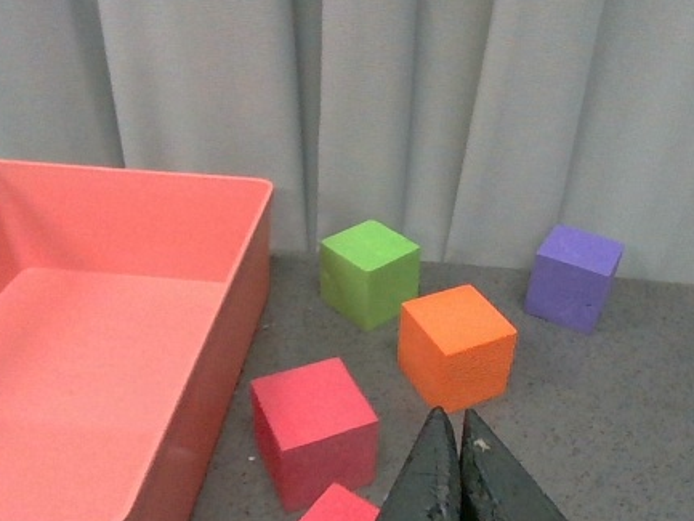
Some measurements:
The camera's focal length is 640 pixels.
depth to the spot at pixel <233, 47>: 54.2cm
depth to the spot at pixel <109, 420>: 44.2cm
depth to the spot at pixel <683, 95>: 50.7cm
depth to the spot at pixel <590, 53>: 50.2cm
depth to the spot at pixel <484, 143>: 53.9cm
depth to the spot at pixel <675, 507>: 38.3cm
